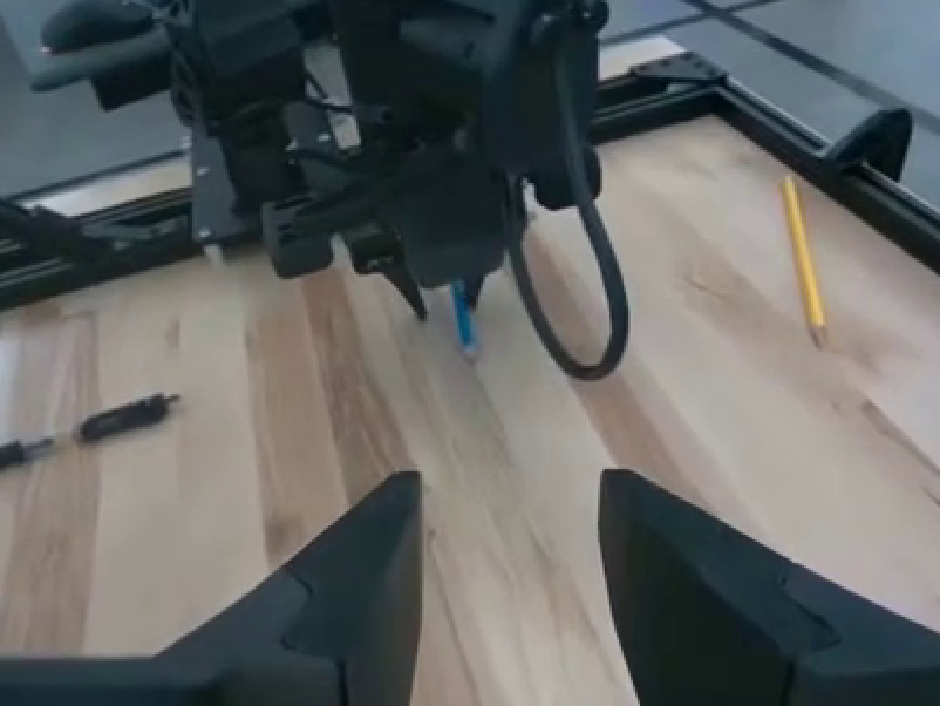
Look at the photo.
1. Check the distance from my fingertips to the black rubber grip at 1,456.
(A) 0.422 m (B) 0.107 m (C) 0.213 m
A
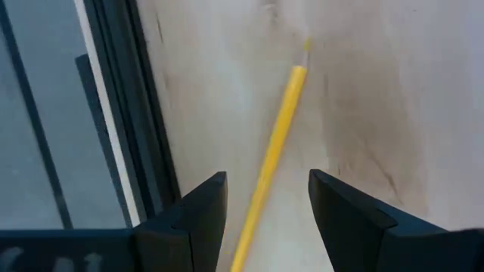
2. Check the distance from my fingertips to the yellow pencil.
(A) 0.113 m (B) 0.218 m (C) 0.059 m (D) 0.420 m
C
